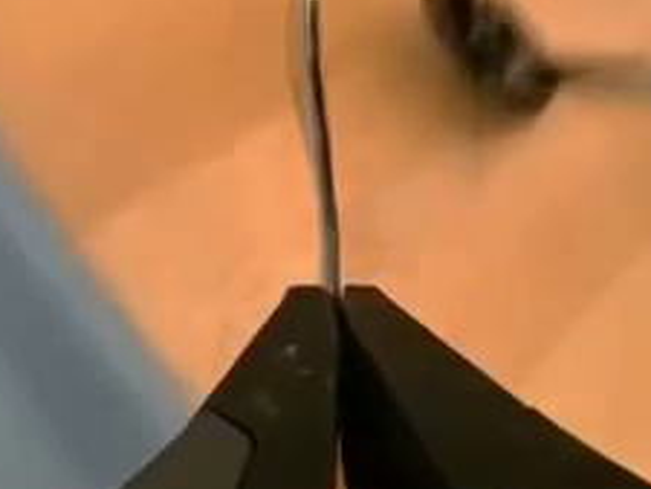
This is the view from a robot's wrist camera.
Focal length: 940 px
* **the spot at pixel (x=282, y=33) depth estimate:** 255 mm
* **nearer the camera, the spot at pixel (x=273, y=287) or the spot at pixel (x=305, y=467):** The spot at pixel (x=305, y=467)
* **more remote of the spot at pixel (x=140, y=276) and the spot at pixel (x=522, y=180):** The spot at pixel (x=522, y=180)
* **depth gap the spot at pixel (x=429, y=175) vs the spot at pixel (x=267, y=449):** 191 mm
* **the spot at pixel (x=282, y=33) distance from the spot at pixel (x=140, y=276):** 84 mm
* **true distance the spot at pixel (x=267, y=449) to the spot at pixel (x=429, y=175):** 196 mm
